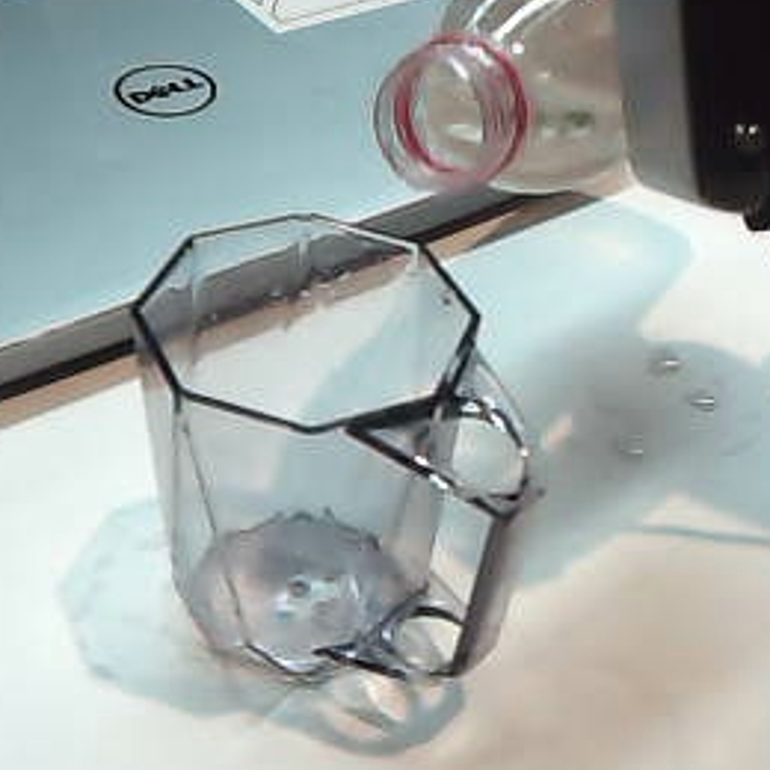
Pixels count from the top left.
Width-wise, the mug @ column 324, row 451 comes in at 9 cm.
